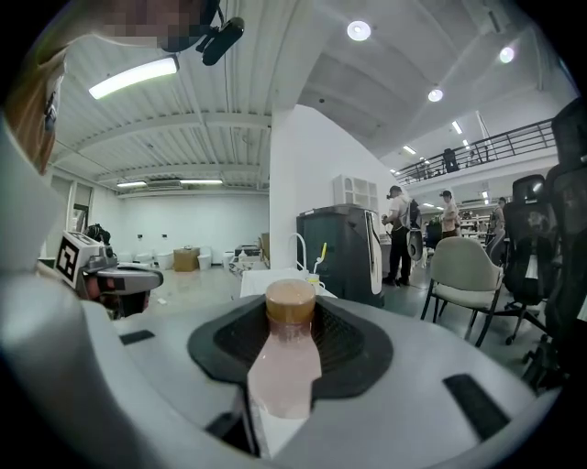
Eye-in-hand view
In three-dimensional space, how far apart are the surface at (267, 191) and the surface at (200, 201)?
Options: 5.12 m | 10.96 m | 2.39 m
2.39 m
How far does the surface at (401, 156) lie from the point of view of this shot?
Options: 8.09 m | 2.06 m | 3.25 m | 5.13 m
5.13 m
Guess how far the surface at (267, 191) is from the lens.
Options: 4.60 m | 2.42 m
4.60 m
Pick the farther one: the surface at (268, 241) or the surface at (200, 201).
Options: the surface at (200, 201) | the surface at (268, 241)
the surface at (200, 201)
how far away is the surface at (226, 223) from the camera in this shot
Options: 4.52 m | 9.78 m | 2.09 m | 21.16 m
4.52 m
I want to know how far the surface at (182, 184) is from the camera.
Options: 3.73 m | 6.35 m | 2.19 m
3.73 m
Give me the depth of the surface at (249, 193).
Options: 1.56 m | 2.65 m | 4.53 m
4.53 m
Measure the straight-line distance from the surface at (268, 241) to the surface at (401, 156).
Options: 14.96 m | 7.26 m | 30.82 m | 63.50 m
7.26 m
